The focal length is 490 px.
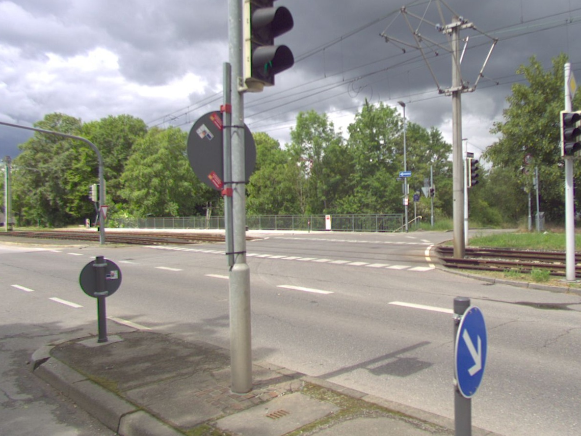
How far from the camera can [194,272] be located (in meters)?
15.5

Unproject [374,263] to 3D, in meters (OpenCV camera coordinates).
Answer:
(2.56, 1.34, 14.61)

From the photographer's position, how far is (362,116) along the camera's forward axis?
44.6 metres

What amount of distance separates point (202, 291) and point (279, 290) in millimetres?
1763

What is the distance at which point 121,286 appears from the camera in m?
13.0

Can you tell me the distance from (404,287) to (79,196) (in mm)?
73205

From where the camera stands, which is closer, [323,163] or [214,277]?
[214,277]

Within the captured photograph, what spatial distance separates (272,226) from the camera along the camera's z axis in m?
46.2

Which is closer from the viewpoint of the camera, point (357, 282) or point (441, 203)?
point (357, 282)

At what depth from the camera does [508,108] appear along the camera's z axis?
27.7 metres

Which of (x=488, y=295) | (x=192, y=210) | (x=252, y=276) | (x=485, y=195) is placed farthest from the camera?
(x=192, y=210)

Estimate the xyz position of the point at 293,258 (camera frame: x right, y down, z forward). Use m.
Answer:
(0.14, 1.40, 17.58)

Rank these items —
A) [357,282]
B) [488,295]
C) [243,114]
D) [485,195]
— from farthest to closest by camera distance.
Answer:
[485,195] → [357,282] → [488,295] → [243,114]

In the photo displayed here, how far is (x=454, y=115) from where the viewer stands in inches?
586

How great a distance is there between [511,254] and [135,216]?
58308 mm

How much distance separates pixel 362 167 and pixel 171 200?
3332cm

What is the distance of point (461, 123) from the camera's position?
14.9m

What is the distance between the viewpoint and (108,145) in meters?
78.4

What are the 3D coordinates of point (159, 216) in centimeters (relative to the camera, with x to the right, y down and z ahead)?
(-1622, -24, 6353)

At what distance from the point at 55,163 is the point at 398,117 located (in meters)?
55.7

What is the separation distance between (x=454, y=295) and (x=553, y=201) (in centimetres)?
2027

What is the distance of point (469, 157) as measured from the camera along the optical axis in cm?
4973
